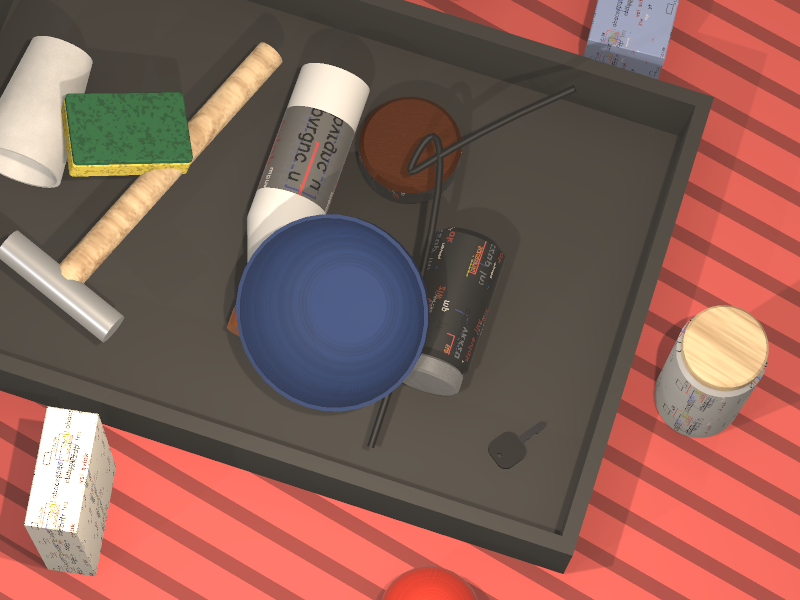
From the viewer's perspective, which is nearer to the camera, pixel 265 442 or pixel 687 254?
pixel 265 442

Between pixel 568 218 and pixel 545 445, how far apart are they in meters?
0.196

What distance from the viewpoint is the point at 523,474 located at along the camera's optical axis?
200.0 cm

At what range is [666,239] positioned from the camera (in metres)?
1.987

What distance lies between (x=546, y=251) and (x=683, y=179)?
13.3 centimetres

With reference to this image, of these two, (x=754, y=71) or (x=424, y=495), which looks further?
(x=754, y=71)

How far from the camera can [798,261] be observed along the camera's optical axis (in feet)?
6.774

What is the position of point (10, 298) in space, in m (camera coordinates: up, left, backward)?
(0.001, 0.319, -2.029)

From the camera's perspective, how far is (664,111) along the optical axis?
80.81 inches

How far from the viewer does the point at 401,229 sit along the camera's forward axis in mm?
2058

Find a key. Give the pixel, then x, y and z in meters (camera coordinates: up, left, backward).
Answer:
[511, 446], at (-0.118, -0.090, -2.003)

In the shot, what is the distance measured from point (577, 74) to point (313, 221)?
0.874 ft

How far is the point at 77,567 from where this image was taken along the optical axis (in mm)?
1939

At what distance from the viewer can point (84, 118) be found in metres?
1.988

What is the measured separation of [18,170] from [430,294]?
0.364m

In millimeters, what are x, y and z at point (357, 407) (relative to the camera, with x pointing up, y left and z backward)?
(-84, 33, -1933)

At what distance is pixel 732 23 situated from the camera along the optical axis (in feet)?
6.976
